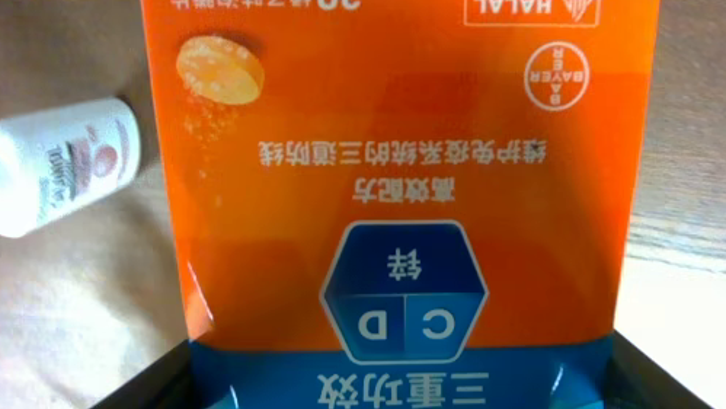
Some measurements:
Q1. The white bottle: how far in front of the fingers, along the direction the hand points in m?
A1. about 0.161 metres

Q2. What's the left-right and up-down distance between where the gripper is pointing and the orange box at (403,51) in m?
A2. 0.003 metres right, then 0.059 metres up

Q3. What's the depth of the orange box at (403,51) in this frame in m?
A3. about 0.061 metres

Q4. Which way should I jog the tool to line it up with the white bottle, left or right?
A4. left

